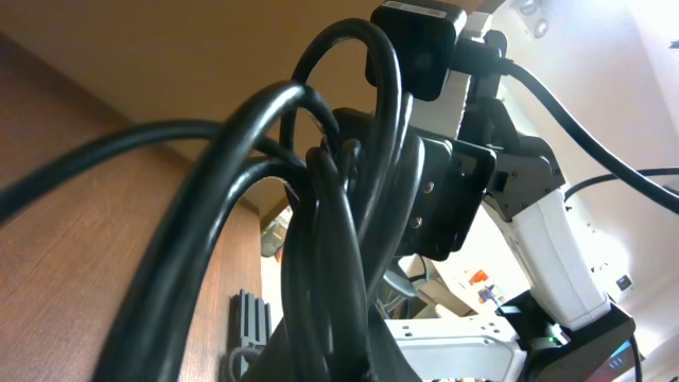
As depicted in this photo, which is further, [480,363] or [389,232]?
[480,363]

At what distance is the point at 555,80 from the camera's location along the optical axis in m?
2.809

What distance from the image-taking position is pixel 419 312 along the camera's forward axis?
10.787ft

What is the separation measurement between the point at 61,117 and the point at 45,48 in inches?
7.81

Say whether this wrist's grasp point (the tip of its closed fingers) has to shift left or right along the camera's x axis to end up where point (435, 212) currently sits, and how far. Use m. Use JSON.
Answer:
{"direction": "right", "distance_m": 0.056}

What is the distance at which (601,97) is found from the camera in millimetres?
2893

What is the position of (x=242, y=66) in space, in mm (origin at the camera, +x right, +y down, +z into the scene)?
(-209, -269, 736)

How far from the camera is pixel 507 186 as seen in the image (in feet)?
0.902

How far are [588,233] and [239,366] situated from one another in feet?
13.058

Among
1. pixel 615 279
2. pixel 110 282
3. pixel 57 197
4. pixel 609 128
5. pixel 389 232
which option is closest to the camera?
pixel 389 232

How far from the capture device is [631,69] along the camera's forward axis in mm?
2807

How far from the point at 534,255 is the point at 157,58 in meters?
0.751

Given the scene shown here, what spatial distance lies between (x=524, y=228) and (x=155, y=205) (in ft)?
1.814

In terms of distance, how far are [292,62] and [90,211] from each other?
482 mm

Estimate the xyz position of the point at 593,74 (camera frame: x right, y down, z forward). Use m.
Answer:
(2.090, -0.963, 2.808)

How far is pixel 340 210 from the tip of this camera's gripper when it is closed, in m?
0.036

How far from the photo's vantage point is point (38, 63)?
2.092 feet

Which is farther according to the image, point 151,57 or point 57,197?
point 151,57

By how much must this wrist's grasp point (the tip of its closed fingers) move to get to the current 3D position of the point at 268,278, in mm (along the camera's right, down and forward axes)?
(-142, 141, 596)

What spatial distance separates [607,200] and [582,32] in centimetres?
162.2

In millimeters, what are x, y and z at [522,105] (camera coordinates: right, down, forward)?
(1569, -740, 2943)

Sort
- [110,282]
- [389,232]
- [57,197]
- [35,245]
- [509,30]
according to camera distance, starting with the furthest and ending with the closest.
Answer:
[509,30] > [57,197] > [110,282] > [35,245] > [389,232]

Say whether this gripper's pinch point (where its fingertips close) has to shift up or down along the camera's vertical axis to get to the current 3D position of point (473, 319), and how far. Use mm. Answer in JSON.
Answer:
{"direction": "down", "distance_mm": 117}

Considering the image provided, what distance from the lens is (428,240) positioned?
0.202 m

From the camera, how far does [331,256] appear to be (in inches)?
2.83

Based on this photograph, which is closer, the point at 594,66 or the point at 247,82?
the point at 247,82

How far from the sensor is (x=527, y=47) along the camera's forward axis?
105.86 inches
